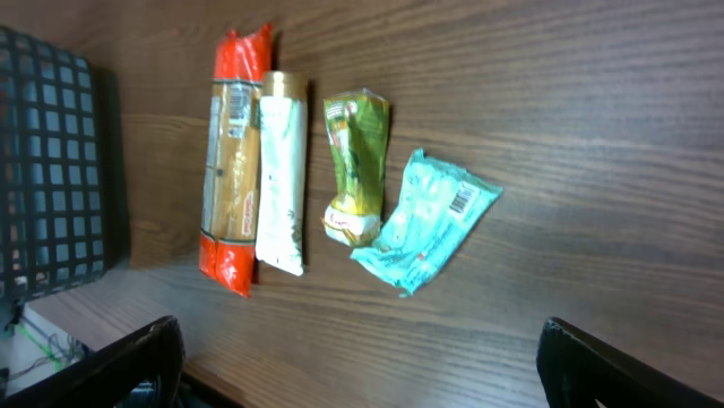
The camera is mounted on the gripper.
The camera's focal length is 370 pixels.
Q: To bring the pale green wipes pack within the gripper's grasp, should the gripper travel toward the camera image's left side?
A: No
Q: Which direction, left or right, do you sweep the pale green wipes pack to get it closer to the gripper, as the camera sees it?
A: Left
